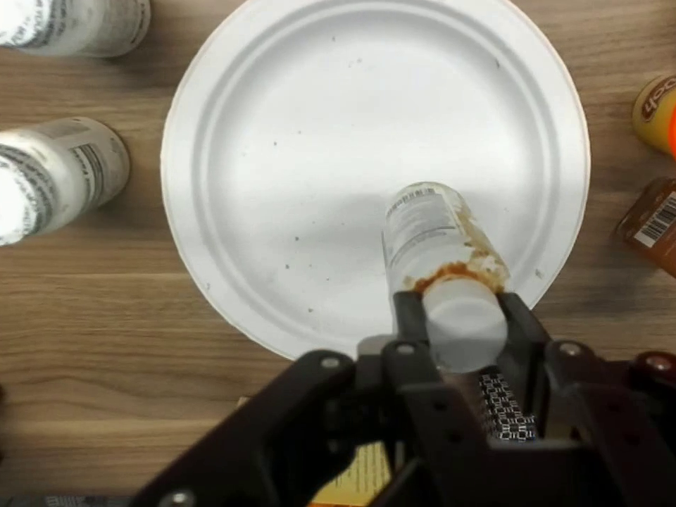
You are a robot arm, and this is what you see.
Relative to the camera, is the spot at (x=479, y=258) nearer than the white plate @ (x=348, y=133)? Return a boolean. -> true
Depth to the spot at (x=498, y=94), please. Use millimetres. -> 257 mm
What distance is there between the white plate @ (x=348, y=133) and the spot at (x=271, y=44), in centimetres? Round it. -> 6 cm
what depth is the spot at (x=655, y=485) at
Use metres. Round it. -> 0.07 m
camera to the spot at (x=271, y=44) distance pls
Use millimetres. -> 251 mm
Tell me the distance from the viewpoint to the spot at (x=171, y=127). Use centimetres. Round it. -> 26 cm
